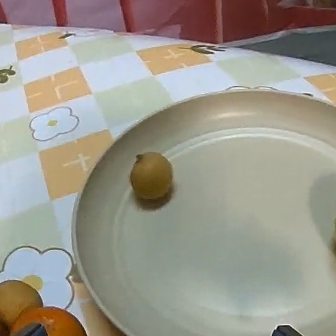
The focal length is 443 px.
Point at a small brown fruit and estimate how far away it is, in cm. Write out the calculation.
Pixel: (151, 175)
Opposite edges: (151, 151), (151, 202)
Size in the image = 202 − 151 = 51 px
Physical size ≈ 2.9 cm
Distance = focal length × physical size ÷ size in the image = 443 × 2.9 ÷ 51 = 25.2 cm
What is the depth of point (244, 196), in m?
0.258
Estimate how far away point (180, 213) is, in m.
0.258
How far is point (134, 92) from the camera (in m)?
0.351
